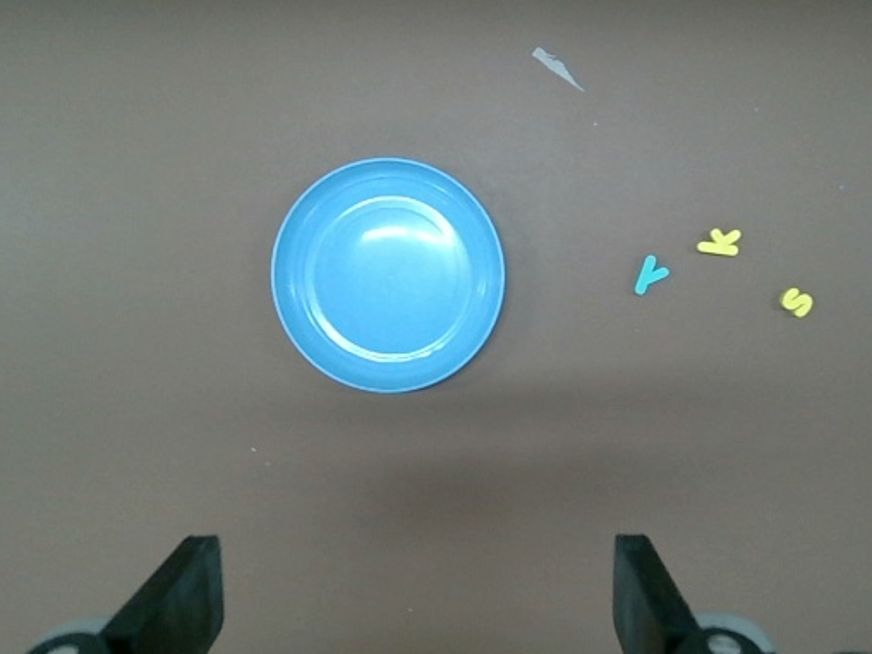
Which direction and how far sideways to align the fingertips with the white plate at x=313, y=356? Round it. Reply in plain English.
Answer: There isn't a white plate in this view.
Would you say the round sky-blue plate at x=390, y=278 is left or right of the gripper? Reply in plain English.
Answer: Left, judging by the image.
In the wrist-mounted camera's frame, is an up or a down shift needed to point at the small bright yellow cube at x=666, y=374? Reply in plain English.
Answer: I can't find the small bright yellow cube in this picture.
